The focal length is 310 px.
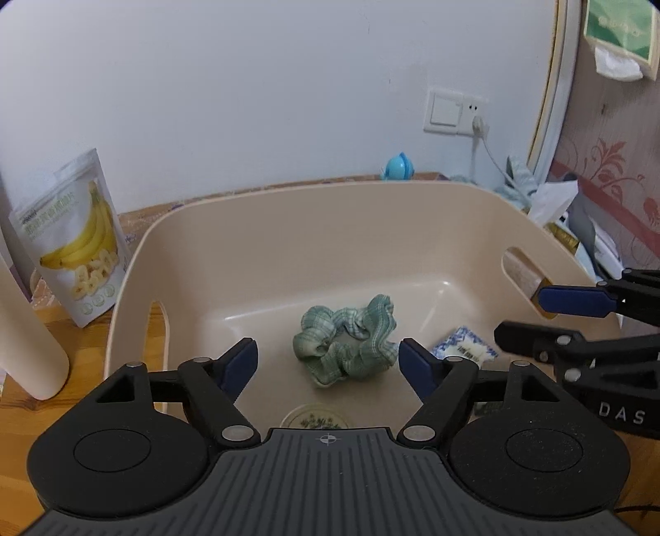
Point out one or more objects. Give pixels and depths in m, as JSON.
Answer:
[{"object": "green checked fabric scrunchie", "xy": [346, 342], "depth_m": 0.233}, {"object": "banana chip pouch", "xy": [76, 239], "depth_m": 0.224}, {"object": "wooden table", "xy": [83, 346], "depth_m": 0.232}]

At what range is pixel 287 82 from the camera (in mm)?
399

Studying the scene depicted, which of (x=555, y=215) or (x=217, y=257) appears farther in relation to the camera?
(x=555, y=215)

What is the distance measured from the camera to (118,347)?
0.383 feet

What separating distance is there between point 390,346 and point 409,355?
0.10 metres

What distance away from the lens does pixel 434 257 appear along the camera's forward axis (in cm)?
30.6

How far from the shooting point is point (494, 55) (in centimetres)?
45.5

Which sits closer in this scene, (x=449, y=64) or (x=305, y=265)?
(x=305, y=265)

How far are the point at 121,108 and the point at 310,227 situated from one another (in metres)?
0.35

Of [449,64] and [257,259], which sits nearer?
[257,259]

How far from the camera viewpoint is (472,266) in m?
0.29

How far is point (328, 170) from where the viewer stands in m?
0.52

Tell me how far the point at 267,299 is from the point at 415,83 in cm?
45.5

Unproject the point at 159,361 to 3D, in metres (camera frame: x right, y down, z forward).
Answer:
(-0.150, 0.081, 0.236)

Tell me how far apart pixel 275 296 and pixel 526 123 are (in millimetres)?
751

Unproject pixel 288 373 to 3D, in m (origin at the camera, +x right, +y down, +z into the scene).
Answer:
(-0.032, 0.083, 0.237)

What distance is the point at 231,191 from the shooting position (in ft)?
1.58

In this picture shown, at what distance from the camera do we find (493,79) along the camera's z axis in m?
0.49
